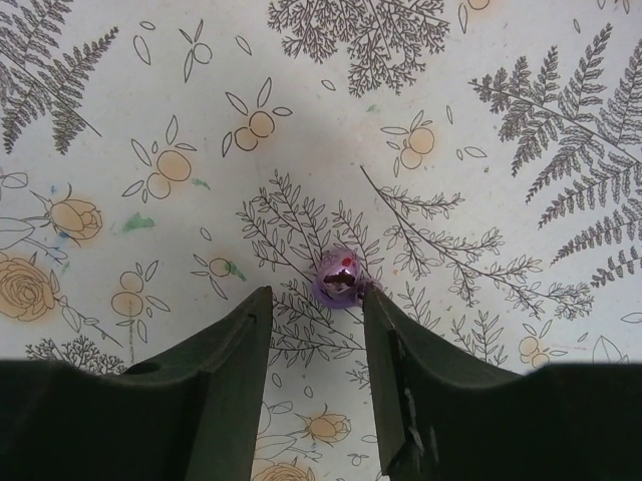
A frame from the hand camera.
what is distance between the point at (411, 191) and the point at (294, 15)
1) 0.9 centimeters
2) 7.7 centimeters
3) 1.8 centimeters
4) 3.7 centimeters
2
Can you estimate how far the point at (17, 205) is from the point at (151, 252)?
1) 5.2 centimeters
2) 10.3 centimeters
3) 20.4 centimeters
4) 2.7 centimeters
1
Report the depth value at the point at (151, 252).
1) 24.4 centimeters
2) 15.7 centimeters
2
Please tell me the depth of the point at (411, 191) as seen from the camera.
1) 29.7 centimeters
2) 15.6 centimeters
2
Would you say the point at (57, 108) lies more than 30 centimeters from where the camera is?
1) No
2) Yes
1
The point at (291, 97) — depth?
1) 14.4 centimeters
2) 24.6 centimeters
1
